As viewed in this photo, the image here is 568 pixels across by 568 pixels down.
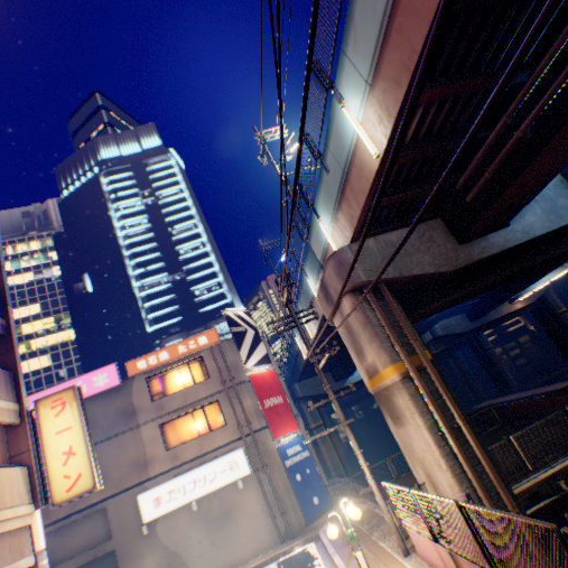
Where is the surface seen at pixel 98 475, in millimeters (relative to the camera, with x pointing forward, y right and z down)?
(10811, -5779, 5976)

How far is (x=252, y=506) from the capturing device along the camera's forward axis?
19055 mm

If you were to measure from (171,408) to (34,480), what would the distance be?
10744 mm

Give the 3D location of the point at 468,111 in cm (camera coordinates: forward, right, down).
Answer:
(899, 450, -417)

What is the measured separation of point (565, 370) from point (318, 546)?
27.8 meters

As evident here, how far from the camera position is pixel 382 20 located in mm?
7331

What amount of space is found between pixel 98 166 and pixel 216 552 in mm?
65501

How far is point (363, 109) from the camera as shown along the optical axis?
8.94 metres

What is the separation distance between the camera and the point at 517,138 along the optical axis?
8.86 m

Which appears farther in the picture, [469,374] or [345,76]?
[469,374]

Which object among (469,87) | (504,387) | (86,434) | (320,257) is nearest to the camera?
(469,87)

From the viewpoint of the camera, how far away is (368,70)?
8231mm

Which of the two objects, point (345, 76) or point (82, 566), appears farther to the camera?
point (82, 566)

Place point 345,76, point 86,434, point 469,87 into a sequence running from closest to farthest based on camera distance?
point 469,87, point 345,76, point 86,434

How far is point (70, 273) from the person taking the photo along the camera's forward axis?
183 feet

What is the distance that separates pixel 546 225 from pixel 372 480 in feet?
35.2

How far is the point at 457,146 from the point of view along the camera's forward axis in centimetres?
965

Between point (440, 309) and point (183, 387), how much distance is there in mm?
16006

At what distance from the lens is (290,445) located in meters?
21.6

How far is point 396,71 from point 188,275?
5178 centimetres

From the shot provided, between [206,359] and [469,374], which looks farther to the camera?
[469,374]

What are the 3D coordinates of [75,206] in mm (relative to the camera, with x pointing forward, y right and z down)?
(61100, -35116, -12805)

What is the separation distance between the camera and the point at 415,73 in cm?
708
